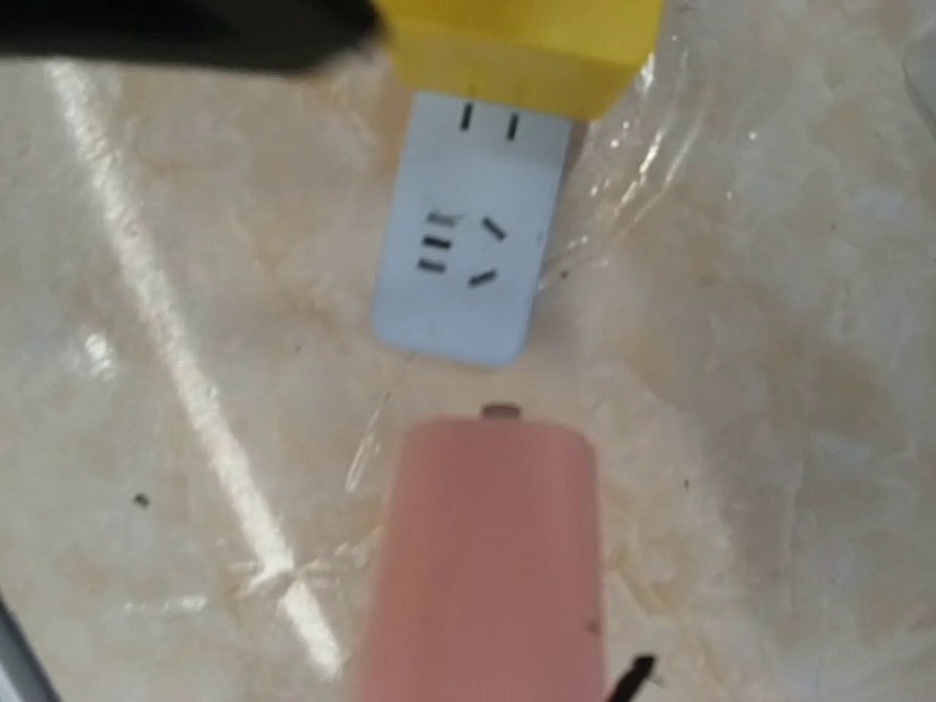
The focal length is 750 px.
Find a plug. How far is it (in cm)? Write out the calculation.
Location: (478, 176)
Edge pixels: (391, 213), (545, 246)
Apparent span = sqrt((545 - 391)**2 + (246 - 213)**2) = 157 px
True span ~ 4.3 cm
Distance from the camera = focal length * true span / apparent span = 750 * 4.3 / 157 = 20.5 cm
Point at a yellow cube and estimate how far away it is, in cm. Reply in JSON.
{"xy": [557, 57], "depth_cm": 14.2}
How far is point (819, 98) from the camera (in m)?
0.22
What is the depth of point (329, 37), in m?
0.07
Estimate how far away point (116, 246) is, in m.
0.23
